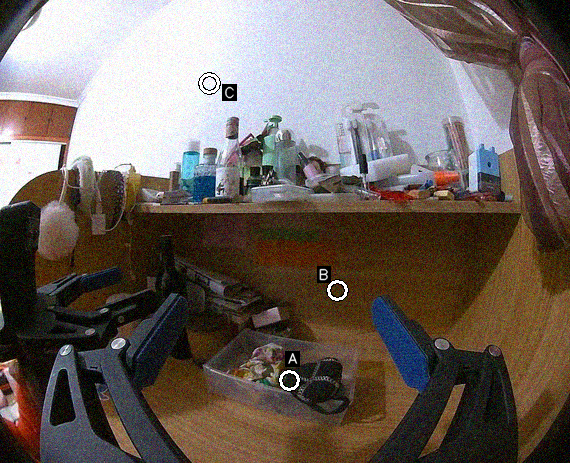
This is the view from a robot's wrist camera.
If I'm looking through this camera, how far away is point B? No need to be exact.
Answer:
Point B lies at roughly 49 centimeters from the camera.
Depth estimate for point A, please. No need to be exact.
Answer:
Looking through the camera, point A is about 29 centimeters away.
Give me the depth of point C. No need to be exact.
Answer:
Point C is at a depth of 59 centimeters.
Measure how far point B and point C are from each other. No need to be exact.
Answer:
As the crow flies, point B to point C is 76 centimeters.
